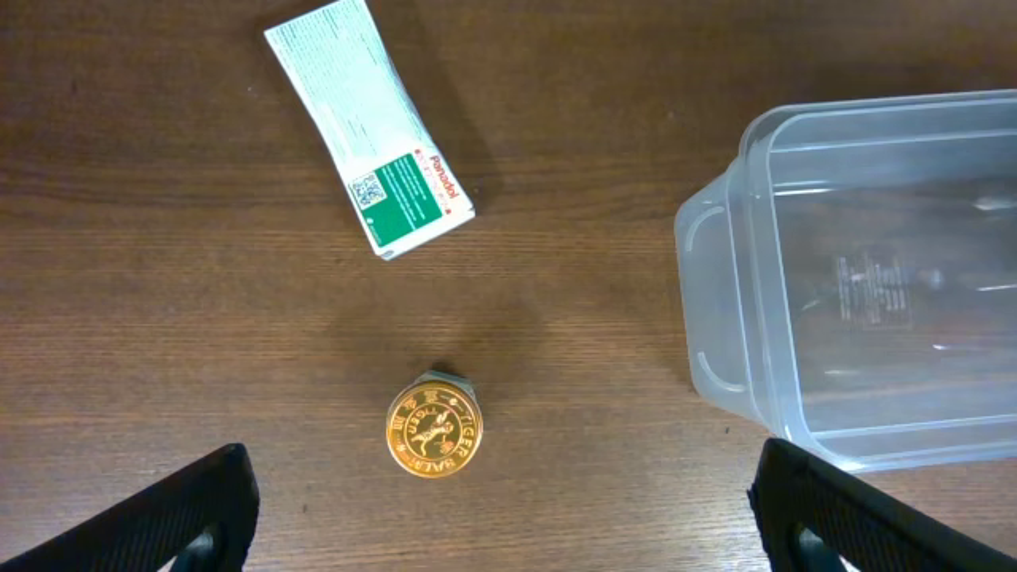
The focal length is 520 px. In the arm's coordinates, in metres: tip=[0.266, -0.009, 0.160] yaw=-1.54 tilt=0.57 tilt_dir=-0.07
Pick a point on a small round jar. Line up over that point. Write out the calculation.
Small round jar: at (433, 432)
Where the gripper would land: (486, 391)
Error right in the image ≈ -0.022 m
Error up in the image ≈ -0.012 m
Image right, in the arm's axes = (cos(yaw), sin(yaw)) = (cos(-1.54), sin(-1.54)) = (0.031, -1.000)
Image up, in the arm's axes = (-sin(yaw), cos(yaw)) = (1.000, 0.031)
Move = error right × image right + error up × image up = -0.022 × (0.031, -1.000) + (-0.012) × (1.000, 0.031) = (-0.013, 0.022) m
Goal = tip + move = (0.266, -0.009) + (-0.013, 0.022) = (0.253, 0.013) m
Distance to move = √((-0.013)² + 0.022²) = 0.026 m
Lined up to begin with (within 0.02 m)? 0.026 ≥ 0.02, so no
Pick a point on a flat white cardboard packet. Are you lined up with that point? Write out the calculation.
Flat white cardboard packet: at (369, 127)
Where the gripper would land: (486, 391)
Error right in the image ≈ -0.057 m
Error up in the image ≈ 0.124 m
Image right, in the arm's axes = (cos(yaw), sin(yaw)) = (cos(-1.54), sin(-1.54)) = (0.031, -1.000)
Image up, in the arm's axes = (-sin(yaw), cos(yaw)) = (1.000, 0.031)
Move = error right × image right + error up × image up = -0.057 × (0.031, -1.000) + 0.124 × (1.000, 0.031) = (0.122, 0.061) m
Goal = tip + move = (0.266, -0.009) + (0.122, 0.061) = (0.388, 0.052) m
Distance to move = √(0.122² + 0.061²) = 0.136 m
Lined up (within 0.02 m)? 0.136 ≥ 0.02, so no
